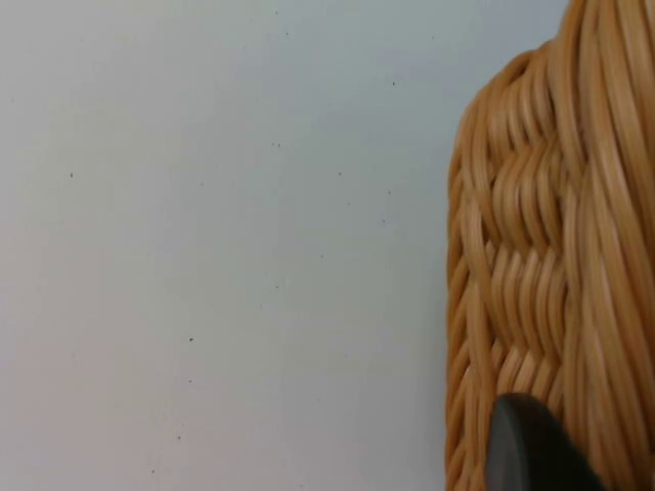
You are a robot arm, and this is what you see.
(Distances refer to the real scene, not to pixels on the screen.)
The distance separating point (606, 400) and point (434, 385) is roughly 0.17 m.
The image puts point (523, 433) at a depth of 0.10 m.
The camera is separated from point (157, 469) by 0.21 m.
From the look of it, point (606, 400) is 0.12 m from the camera.
Point (434, 385) has a depth from the camera of 0.28 m.
From the viewpoint, point (194, 19) is farther than point (59, 181) by approximately 0.04 m.
Measured from the camera, point (441, 167) is 0.31 m away.
